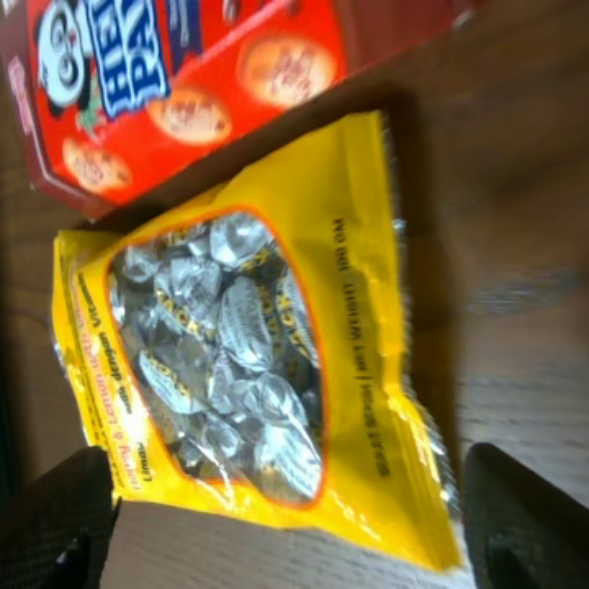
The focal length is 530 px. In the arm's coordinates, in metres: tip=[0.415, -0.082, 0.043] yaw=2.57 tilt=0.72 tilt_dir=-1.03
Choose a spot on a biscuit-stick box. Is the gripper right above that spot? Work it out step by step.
Biscuit-stick box: at (148, 79)
Spot straight below the gripper: (375, 428)
Offset right in the image ≈ -0.053 m
Offset up in the image ≈ 0.081 m
Image right, in the arm's axes = (cos(yaw), sin(yaw)) = (cos(2.57), sin(2.57)) = (-0.841, 0.541)
Image up, in the arm's axes = (-sin(yaw), cos(yaw)) = (-0.541, -0.841)
Move = offset right * image right + offset up * image up = -0.053 * (-0.841, 0.541) + 0.081 * (-0.541, -0.841) = (0.001, -0.097) m
Goal = tip + move = (0.415, -0.082) + (0.001, -0.097) = (0.416, -0.179) m
Length of the move = sqrt(0.001^2 + (-0.097)^2) = 0.097 m
Lined up (within 0.02 m)? 0.097 >= 0.02, so no
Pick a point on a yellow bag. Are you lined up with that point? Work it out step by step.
Yellow bag: at (228, 313)
Spot straight below the gripper: (375, 428)
Offset right in the image ≈ -0.043 m
Offset up in the image ≈ 0.022 m
Image right, in the arm's axes = (cos(yaw), sin(yaw)) = (cos(2.57), sin(2.57)) = (-0.841, 0.541)
Image up, in the arm's axes = (-sin(yaw), cos(yaw)) = (-0.541, -0.841)
Move = offset right * image right + offset up * image up = -0.043 * (-0.841, 0.541) + 0.022 * (-0.541, -0.841) = (0.024, -0.042) m
Goal = tip + move = (0.415, -0.082) + (0.024, -0.042) = (0.439, -0.124) m
Length of the move = sqrt(0.024^2 + (-0.042)^2) = 0.048 m
Lined up (within 0.02 m)? 0.048 >= 0.02, so no
